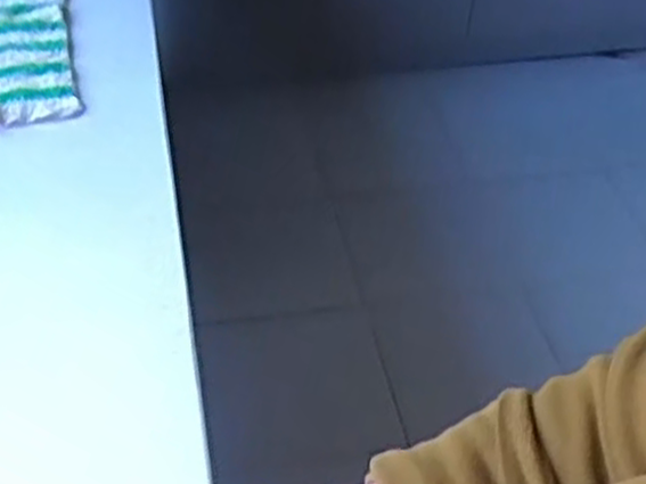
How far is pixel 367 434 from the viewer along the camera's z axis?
1.59m

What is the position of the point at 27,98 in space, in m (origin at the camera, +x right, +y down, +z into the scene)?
(-0.256, -0.124, 0.754)

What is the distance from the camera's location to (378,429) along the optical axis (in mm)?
1595

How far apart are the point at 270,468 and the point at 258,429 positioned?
0.07 meters

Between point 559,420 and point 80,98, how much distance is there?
22.08 inches

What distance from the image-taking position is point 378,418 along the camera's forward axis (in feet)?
5.26

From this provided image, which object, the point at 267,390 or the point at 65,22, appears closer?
the point at 65,22

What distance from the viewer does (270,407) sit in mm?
1599

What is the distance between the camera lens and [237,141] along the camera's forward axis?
183.8 centimetres

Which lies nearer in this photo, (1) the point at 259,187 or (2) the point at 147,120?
(2) the point at 147,120

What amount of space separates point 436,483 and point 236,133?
1569 millimetres

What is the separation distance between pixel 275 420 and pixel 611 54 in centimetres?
133.1

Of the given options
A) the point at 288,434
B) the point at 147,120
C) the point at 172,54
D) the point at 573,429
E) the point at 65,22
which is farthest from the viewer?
the point at 172,54

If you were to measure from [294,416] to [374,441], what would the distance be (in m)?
0.15

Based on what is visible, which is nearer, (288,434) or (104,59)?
(104,59)

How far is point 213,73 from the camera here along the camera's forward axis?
5.776ft

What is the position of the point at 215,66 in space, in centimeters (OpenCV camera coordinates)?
(-21.6, -35.3, 175.6)

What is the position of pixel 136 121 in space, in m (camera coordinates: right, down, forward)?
(-0.158, -0.102, 0.735)

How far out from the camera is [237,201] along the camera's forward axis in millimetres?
1886

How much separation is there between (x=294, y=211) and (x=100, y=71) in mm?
1132

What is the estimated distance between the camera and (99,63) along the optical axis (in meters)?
0.80

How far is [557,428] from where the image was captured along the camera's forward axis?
1.086 ft

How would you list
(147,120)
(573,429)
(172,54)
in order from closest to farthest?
(573,429) < (147,120) < (172,54)
